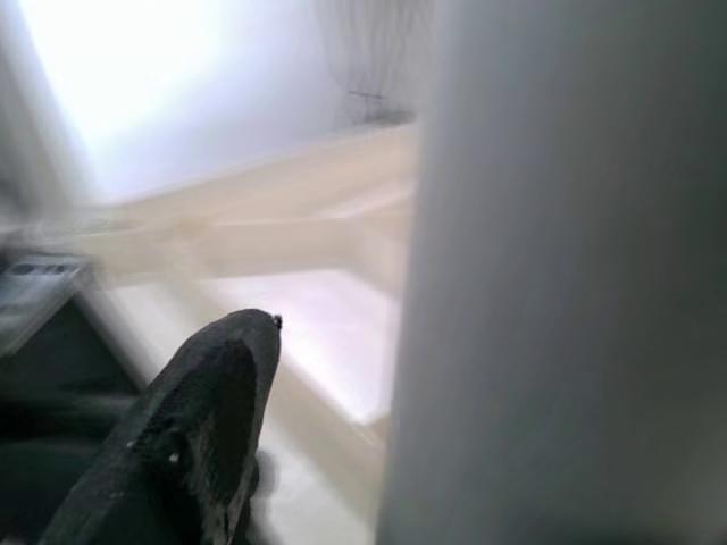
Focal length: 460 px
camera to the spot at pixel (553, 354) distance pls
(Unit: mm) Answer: 50 millimeters
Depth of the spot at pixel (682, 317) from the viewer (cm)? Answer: 4.2 centimeters
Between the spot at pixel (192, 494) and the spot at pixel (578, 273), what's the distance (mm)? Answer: 58 millimeters
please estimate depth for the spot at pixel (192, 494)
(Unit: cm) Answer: 6.4 centimeters
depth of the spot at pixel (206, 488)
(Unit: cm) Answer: 6.8 centimeters
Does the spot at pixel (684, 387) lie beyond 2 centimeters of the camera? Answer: yes
